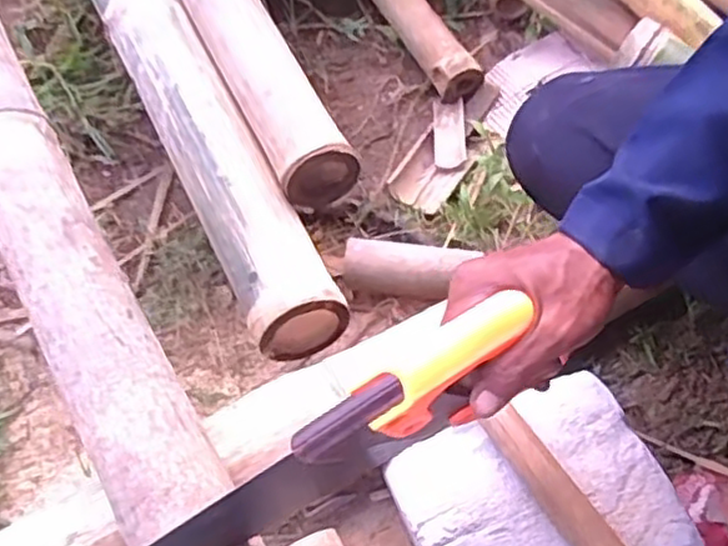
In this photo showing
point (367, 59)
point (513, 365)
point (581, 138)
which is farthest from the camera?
point (367, 59)

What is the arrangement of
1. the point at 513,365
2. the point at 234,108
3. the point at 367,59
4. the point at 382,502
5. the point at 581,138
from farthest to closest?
1. the point at 367,59
2. the point at 234,108
3. the point at 382,502
4. the point at 581,138
5. the point at 513,365

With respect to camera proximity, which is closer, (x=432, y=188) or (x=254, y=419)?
(x=254, y=419)

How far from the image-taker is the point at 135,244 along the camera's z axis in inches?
34.20

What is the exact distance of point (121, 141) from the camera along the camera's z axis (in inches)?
36.29

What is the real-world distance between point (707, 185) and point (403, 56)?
0.572 metres

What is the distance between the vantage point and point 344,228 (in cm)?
80.8

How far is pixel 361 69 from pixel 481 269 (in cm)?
56.1

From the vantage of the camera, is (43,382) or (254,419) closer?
(254,419)

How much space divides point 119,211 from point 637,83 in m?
0.582

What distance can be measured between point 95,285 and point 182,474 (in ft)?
0.537

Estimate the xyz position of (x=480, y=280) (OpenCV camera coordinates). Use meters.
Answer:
(0.064, 0.004, 0.407)

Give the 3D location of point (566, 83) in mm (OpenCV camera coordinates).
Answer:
(169, -157, 615)

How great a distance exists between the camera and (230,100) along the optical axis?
78.5 centimetres

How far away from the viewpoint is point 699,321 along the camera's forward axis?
0.704m

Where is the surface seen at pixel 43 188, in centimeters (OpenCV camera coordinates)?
(-24.7, -6.6, 65.1)

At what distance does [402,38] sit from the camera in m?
0.899

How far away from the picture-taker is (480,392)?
15.88 inches

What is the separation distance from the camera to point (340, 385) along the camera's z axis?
60.9 centimetres

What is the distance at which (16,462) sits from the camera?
77.9 cm

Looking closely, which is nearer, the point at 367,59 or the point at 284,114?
the point at 284,114

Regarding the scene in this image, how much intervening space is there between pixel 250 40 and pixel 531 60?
12.42 inches

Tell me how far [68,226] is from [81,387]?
13.9 centimetres
